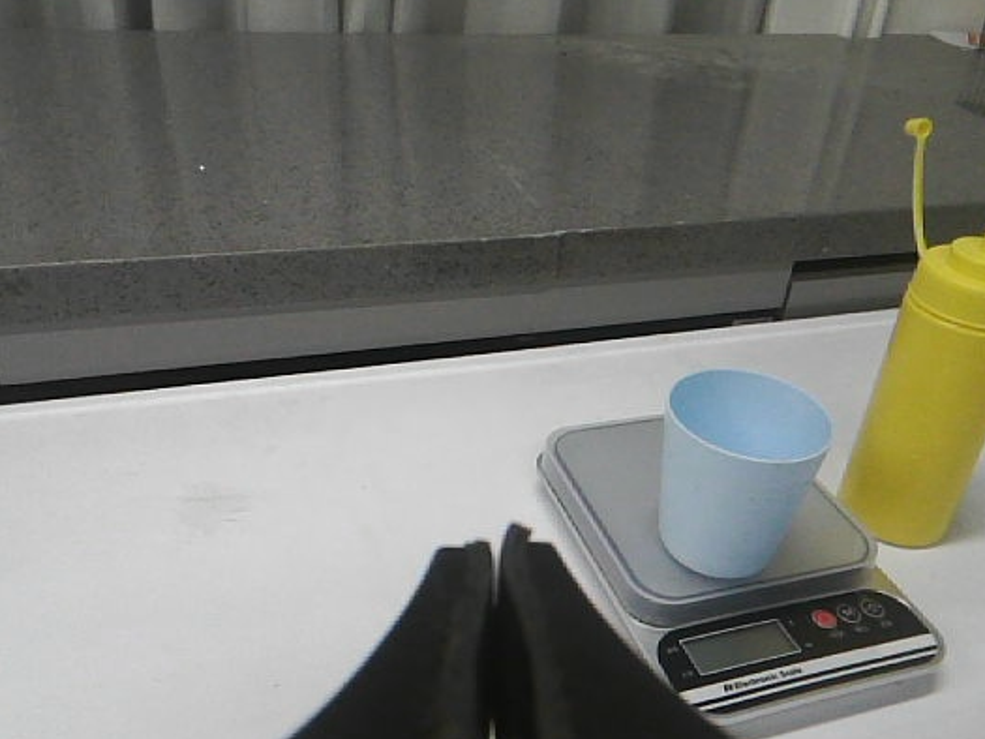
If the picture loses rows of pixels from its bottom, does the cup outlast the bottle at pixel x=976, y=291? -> No
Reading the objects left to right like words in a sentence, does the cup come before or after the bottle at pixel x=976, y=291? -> Before
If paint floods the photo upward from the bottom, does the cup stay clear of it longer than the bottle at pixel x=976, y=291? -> No
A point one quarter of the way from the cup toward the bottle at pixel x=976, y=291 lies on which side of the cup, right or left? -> Right
